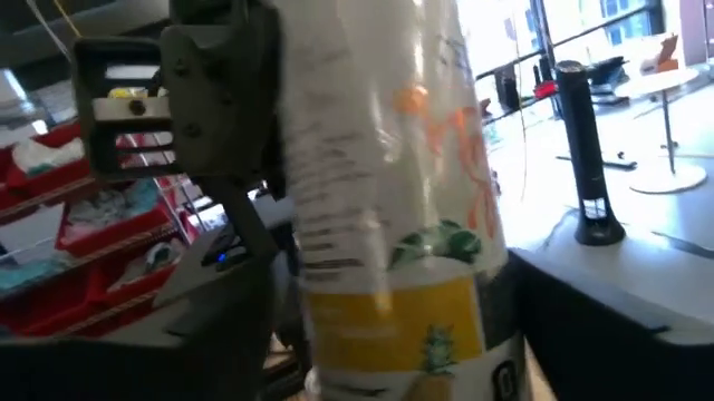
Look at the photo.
the surface at (615, 218) depth value:
2.055 meters
depth reading for the surface at (106, 226):
1.987 meters
the surface at (54, 280) to the surface at (615, 218) straight line:
3.243 meters
distance from camera to the surface at (169, 293):
1.061 meters
